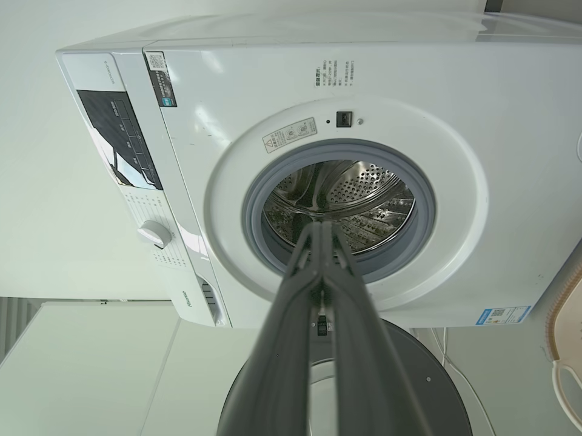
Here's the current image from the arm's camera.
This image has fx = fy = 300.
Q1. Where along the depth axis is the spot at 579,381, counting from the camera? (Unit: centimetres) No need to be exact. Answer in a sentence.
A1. The z-distance from the camera to the spot at 579,381 is 39 cm.

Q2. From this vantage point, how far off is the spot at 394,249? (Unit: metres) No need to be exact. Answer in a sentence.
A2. The range from the camera to the spot at 394,249 is 0.61 m.

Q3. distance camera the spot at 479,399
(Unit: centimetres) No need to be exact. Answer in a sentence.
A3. The spot at 479,399 is at a depth of 94 cm.

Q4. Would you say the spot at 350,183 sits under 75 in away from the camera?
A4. Yep

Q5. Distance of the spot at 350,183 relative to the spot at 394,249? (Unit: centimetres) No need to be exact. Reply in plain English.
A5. Straight-line distance, the spot at 394,249 to the spot at 350,183: 30 cm.

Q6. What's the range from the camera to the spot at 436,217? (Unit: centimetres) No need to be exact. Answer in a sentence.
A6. The distance from the camera to the spot at 436,217 is 51 cm.

